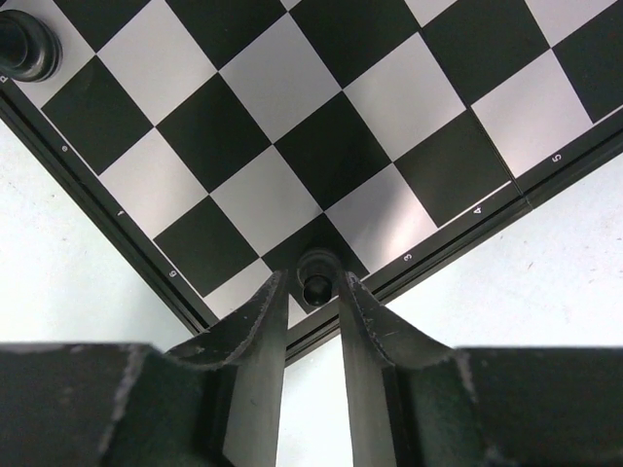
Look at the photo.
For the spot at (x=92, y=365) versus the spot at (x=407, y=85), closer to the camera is the spot at (x=92, y=365).
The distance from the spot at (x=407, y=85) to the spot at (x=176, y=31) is 93 mm.
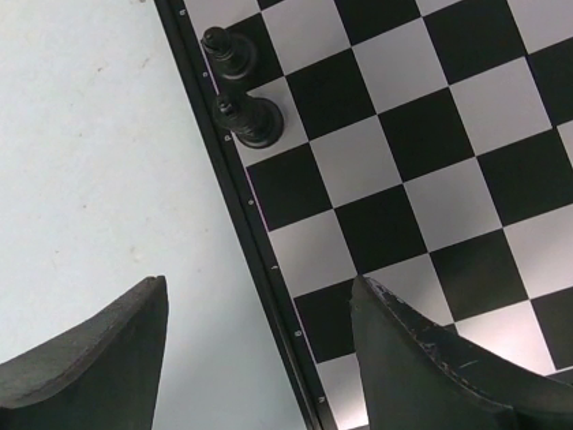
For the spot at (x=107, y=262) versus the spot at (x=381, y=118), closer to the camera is the spot at (x=381, y=118).
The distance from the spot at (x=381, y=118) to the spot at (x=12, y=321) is 253 mm.
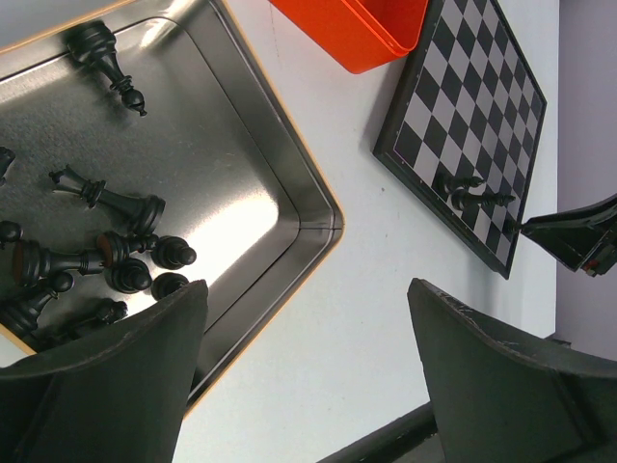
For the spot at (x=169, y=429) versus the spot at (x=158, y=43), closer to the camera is the spot at (x=169, y=429).
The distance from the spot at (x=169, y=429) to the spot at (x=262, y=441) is 214 mm.
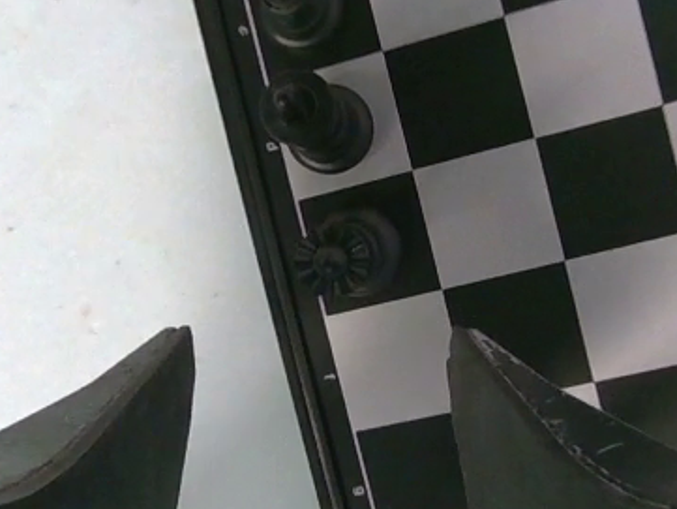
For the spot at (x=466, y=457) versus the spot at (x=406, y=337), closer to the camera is the spot at (x=466, y=457).
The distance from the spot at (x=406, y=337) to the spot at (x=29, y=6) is 171 mm.
